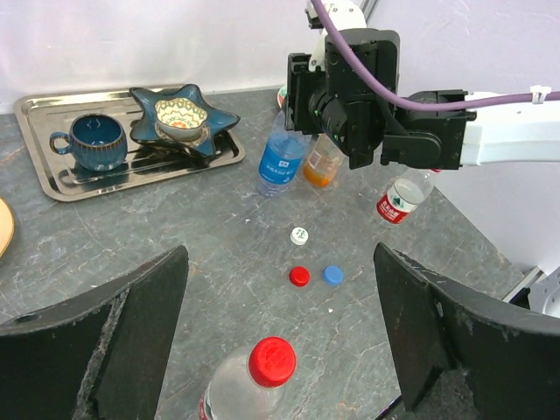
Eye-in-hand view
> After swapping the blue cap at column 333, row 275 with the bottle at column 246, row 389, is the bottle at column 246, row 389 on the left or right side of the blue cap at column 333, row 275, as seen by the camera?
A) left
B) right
B) right
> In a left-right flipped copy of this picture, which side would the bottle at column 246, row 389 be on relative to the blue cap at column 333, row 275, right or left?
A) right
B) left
A) right
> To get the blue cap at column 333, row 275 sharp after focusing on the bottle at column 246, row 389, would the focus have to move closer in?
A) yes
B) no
B) no
